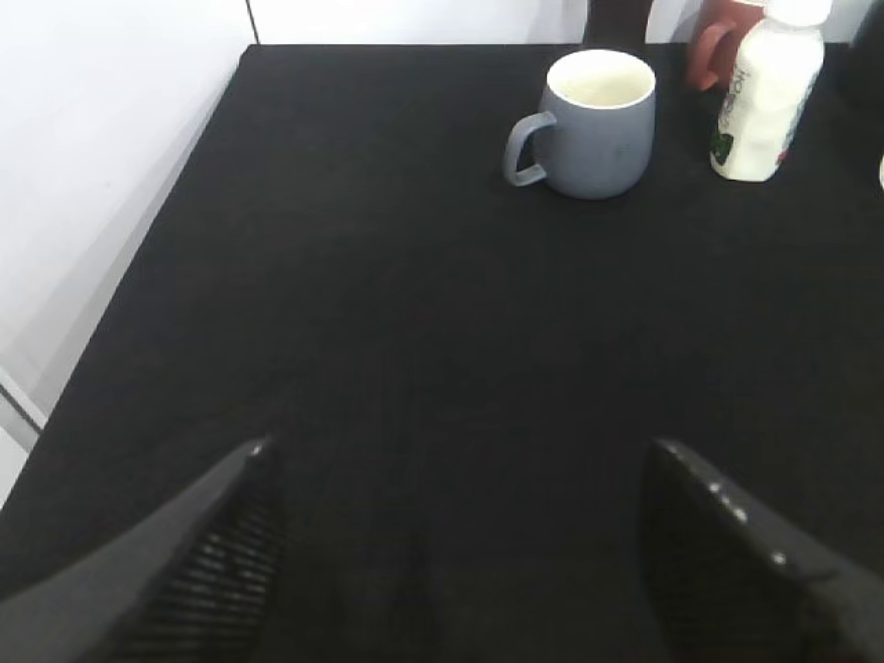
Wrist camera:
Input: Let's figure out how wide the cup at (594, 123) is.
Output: Approx. 8.3 centimeters
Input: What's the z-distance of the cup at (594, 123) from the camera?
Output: Approx. 46.8 centimeters
